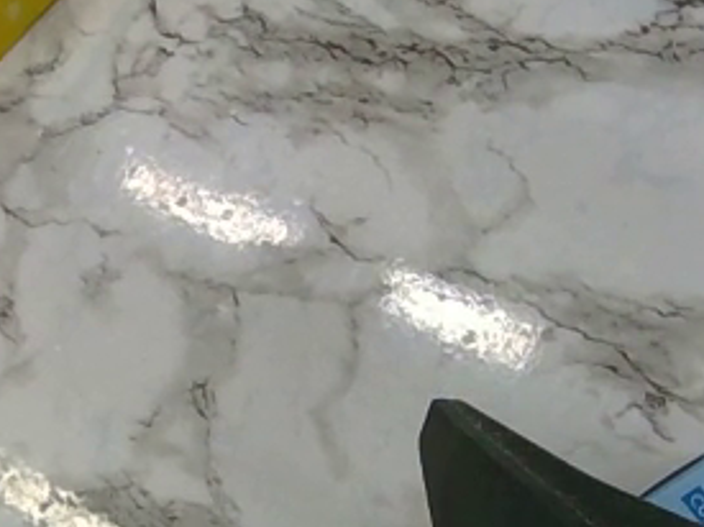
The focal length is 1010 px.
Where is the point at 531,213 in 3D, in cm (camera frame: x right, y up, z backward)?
(5.4, 1.5, -32.4)

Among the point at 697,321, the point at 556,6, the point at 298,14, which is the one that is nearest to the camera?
the point at 697,321

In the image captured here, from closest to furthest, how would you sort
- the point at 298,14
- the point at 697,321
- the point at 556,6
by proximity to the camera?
1. the point at 697,321
2. the point at 556,6
3. the point at 298,14

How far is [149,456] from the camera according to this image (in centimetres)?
33.2

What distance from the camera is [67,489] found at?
1.105 ft

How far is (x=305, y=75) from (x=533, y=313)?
11.5 cm

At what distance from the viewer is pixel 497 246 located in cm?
32.4

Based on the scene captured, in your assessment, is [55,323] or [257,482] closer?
[257,482]

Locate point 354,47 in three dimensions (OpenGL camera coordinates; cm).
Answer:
(0.0, 7.5, -35.5)

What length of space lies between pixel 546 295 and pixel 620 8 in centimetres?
9.5

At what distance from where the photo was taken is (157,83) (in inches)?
14.63

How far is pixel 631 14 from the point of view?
33.3 cm

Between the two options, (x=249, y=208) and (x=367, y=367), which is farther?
(x=249, y=208)

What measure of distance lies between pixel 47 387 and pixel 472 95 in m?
0.177

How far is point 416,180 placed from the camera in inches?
13.22

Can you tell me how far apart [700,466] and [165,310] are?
0.573 ft

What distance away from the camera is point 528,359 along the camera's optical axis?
31.2cm

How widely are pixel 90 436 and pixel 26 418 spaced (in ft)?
0.090

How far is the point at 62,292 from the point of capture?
358 millimetres

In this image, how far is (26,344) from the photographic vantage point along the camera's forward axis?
0.356 metres

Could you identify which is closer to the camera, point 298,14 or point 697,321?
point 697,321

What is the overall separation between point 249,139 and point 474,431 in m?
0.241

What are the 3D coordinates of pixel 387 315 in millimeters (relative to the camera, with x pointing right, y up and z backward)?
(10, -17, -326)
